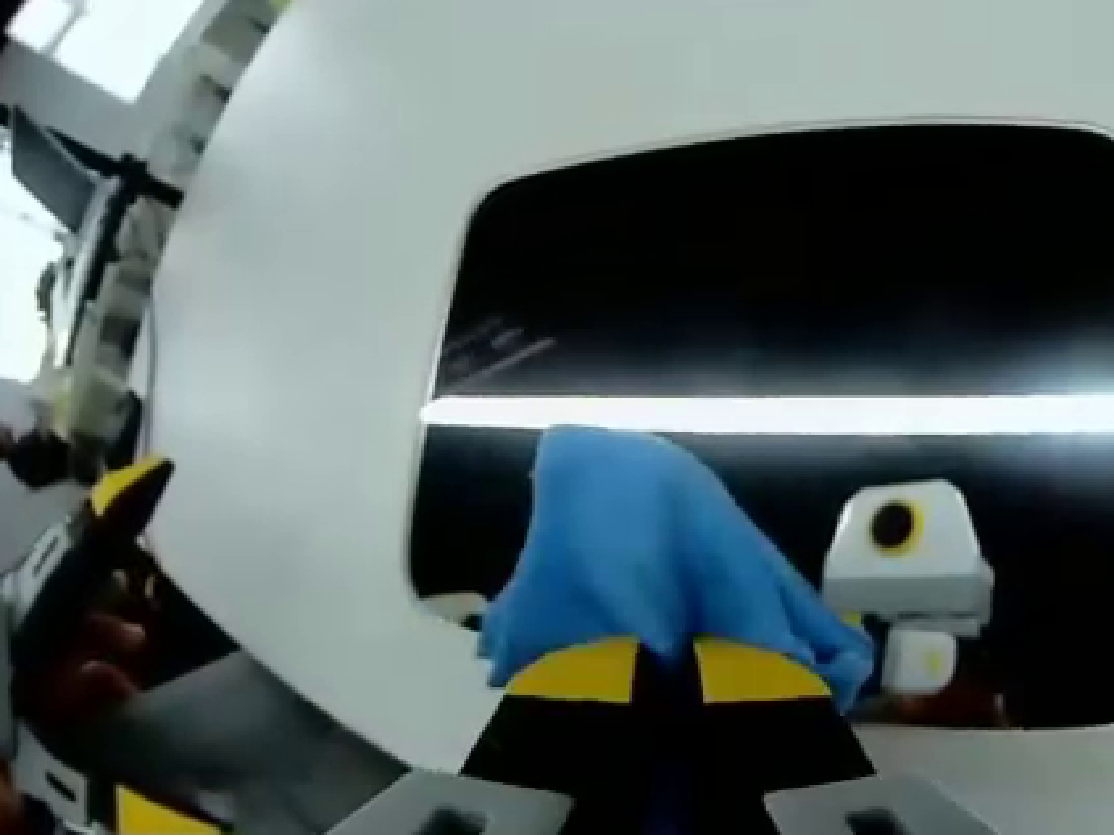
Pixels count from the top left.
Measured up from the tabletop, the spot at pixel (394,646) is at 0.0 cm.
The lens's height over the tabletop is 13.8 cm.
